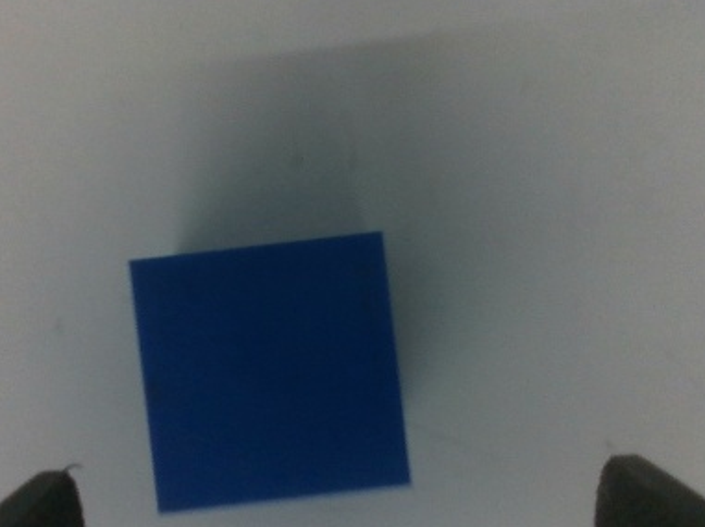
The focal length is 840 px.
For the blue cube at pixel <267, 315>, the width is 5.0 cm.
From the viewpoint of this photo, the blue cube at pixel <267, 315> is 16.4 cm away.
